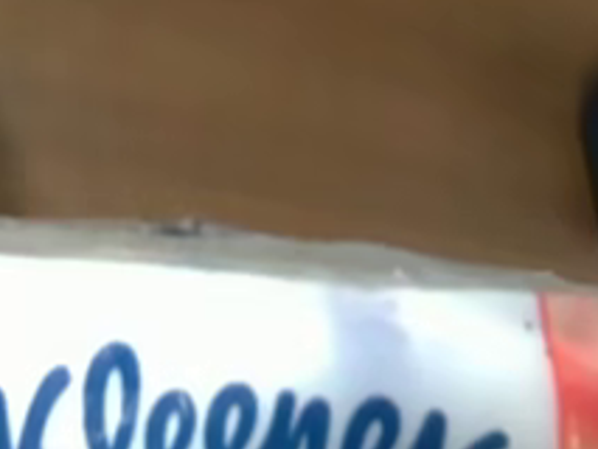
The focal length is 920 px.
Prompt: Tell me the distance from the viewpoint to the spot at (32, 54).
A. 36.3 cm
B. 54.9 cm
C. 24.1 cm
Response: B.

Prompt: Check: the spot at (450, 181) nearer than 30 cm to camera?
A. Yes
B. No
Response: B.

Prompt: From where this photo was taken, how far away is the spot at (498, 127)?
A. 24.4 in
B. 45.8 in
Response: A.

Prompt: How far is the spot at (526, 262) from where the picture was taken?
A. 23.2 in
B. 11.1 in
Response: A.

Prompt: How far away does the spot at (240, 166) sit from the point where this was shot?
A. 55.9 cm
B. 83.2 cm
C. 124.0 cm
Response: A.

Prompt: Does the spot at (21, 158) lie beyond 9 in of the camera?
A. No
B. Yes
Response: B.

